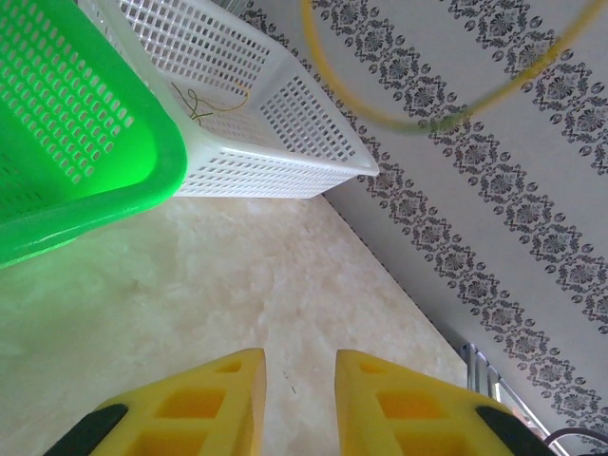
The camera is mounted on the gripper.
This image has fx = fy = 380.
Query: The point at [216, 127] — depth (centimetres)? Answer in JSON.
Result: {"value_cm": 48.2}
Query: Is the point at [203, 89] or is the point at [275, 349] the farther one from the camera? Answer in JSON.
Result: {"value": "point at [203, 89]"}
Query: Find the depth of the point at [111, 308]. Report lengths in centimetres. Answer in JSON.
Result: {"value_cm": 24.7}
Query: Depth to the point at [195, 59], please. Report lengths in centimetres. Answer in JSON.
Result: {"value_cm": 48.2}
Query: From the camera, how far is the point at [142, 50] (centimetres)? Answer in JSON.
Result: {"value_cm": 26.6}
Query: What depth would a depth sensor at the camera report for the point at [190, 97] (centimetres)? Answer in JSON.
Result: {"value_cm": 48.0}
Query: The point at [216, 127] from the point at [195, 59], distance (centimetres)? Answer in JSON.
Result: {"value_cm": 9.3}
